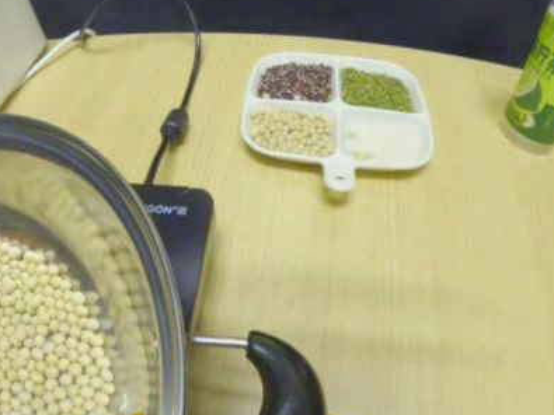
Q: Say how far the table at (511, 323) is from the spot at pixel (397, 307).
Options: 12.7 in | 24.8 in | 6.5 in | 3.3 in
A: 3.3 in
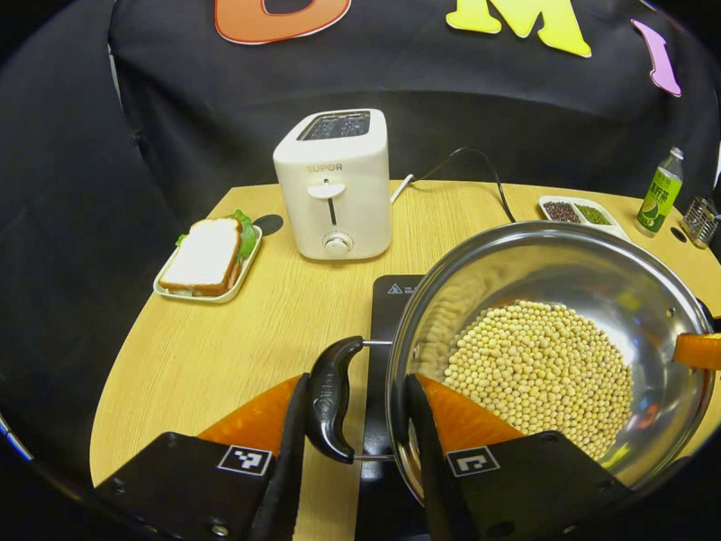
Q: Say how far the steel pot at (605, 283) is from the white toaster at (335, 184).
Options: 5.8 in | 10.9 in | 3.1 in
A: 10.9 in
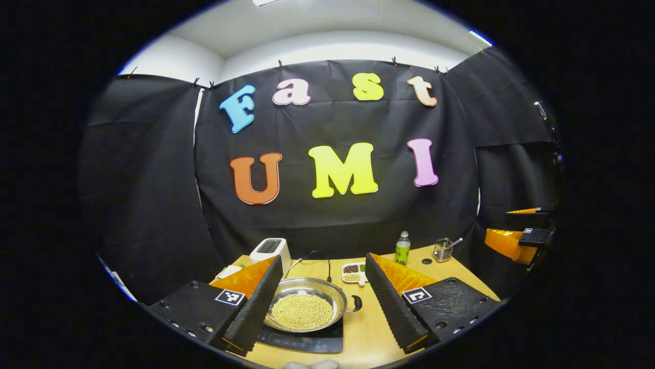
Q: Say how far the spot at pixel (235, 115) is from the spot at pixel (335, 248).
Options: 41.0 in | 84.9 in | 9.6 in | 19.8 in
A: 41.0 in
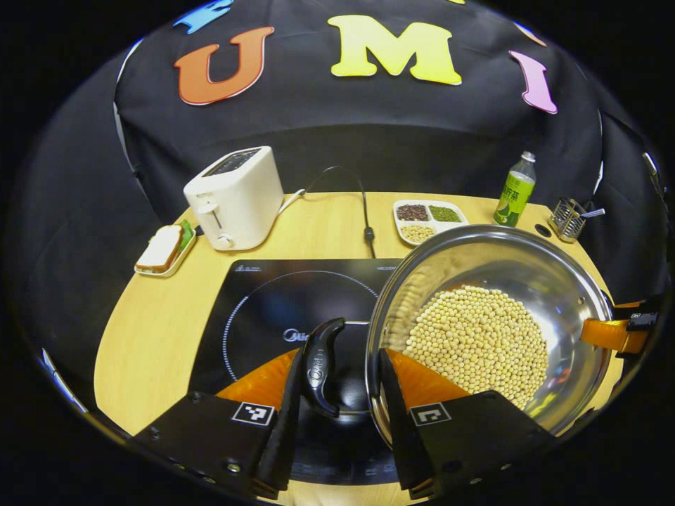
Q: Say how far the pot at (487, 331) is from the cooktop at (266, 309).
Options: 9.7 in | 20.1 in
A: 9.7 in
